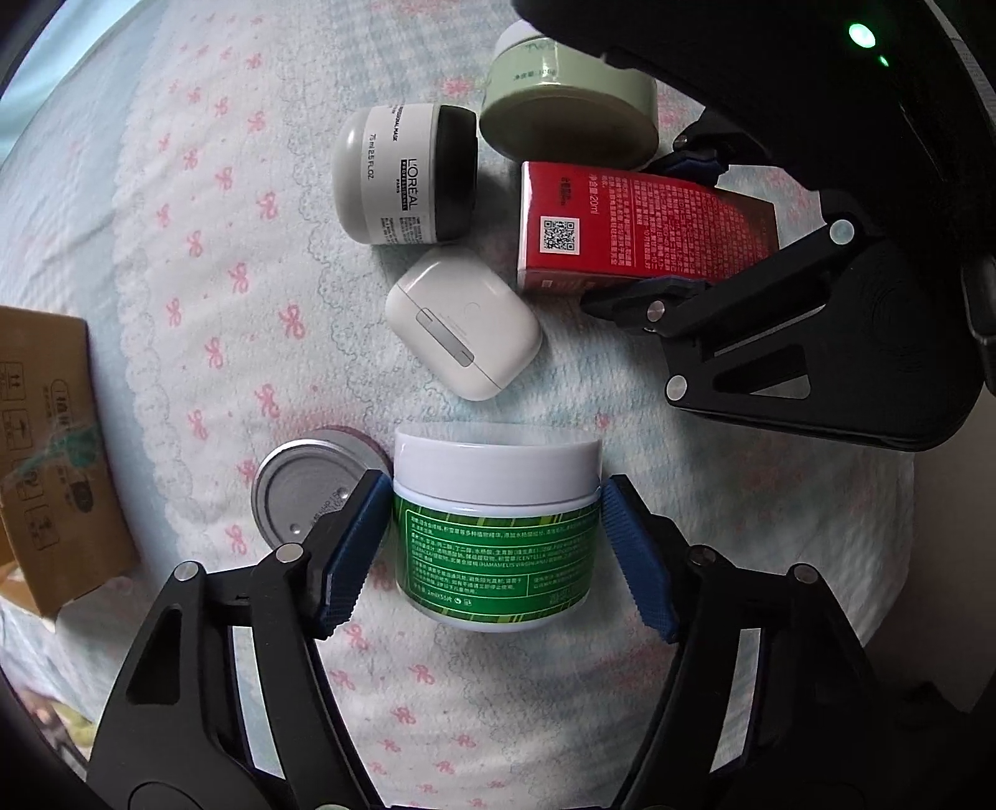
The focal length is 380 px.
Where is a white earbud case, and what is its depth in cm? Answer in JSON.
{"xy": [464, 321], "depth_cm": 13.6}
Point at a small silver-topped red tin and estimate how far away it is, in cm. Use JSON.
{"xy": [312, 493], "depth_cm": 12.4}
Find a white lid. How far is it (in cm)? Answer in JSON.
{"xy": [498, 470], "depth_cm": 9.6}
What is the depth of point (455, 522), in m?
0.097
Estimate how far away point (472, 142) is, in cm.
11.0
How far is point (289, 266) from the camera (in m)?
0.142
